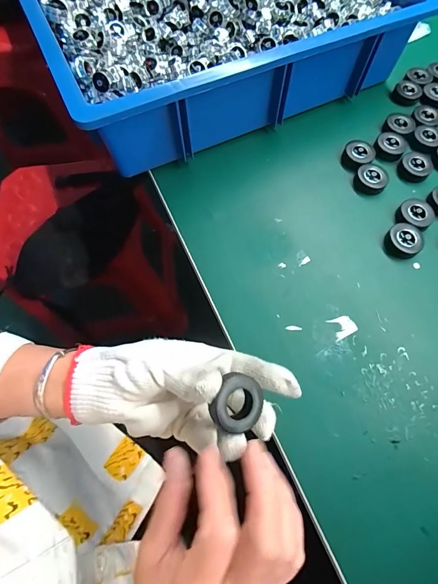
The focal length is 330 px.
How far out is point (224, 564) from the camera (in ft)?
0.628

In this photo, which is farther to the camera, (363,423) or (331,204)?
(331,204)

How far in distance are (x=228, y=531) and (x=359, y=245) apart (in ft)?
0.950

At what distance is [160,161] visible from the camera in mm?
393

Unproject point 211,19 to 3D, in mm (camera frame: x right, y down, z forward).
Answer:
(-11, -365, 397)

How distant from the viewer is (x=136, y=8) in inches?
16.50

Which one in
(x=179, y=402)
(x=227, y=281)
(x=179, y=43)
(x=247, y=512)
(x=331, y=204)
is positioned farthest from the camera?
(x=179, y=43)

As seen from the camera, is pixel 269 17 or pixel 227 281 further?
pixel 269 17

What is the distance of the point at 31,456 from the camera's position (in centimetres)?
39.2

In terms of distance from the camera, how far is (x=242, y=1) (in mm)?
399

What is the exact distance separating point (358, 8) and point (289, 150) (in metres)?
0.207

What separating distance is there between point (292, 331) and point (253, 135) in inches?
10.21

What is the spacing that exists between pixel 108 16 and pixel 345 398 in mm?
531

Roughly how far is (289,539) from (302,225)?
0.277 metres

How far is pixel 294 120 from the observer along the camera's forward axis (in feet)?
1.391

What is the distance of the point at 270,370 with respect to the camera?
0.877ft

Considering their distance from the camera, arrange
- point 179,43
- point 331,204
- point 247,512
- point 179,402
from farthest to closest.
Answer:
point 179,43, point 331,204, point 179,402, point 247,512

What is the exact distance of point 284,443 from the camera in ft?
1.018

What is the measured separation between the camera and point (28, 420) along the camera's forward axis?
1.496 ft

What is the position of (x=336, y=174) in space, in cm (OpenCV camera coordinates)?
(14.9, -15.2, 39.7)

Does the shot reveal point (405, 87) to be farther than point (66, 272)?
No

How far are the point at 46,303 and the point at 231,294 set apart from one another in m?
0.573

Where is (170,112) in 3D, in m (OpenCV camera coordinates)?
(-0.048, -0.181, 0.316)
